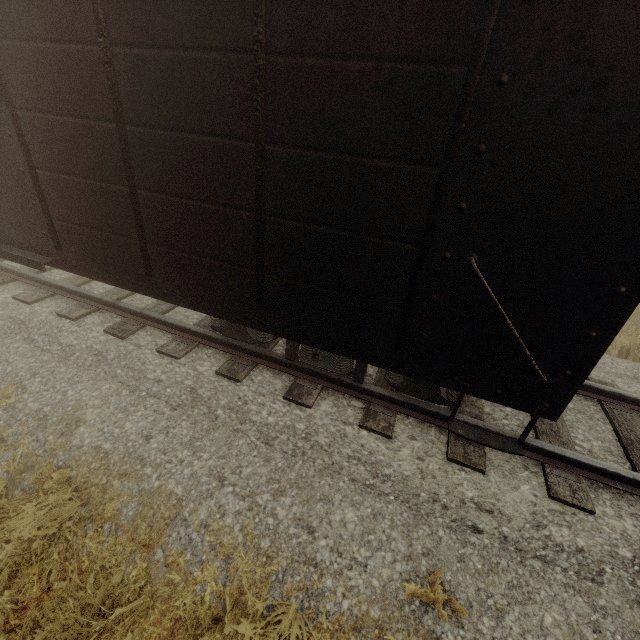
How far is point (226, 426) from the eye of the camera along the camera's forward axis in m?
3.72

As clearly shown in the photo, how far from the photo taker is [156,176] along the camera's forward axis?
281cm

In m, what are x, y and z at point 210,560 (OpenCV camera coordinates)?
(-0.94, 2.07, 2.76)

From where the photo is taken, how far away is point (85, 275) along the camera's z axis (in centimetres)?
381

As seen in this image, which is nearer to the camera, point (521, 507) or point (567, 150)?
point (567, 150)

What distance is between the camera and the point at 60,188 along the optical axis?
3297 millimetres

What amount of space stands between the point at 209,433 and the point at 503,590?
3087mm

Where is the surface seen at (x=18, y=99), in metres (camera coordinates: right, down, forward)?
(-2.79, -2.04, 2.96)

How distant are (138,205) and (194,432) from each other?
2.45m

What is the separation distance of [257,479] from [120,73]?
3.72 m

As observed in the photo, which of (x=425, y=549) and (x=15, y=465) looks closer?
(x=425, y=549)

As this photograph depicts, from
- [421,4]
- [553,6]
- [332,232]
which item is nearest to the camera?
[553,6]

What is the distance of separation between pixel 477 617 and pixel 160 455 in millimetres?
3136

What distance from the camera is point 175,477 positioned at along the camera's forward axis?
3.18 m

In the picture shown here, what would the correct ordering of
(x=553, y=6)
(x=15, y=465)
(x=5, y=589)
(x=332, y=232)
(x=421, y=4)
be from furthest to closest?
(x=15, y=465), (x=5, y=589), (x=332, y=232), (x=421, y=4), (x=553, y=6)

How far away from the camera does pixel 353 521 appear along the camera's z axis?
2.97 m

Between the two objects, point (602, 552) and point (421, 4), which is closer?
point (421, 4)

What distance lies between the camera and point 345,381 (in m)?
4.04

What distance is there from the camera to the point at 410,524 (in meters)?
3.00

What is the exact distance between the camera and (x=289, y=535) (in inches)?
111

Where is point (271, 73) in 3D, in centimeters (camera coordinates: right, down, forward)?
(-32, -163, 212)

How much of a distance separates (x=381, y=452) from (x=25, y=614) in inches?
132

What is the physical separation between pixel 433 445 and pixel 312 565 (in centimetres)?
176
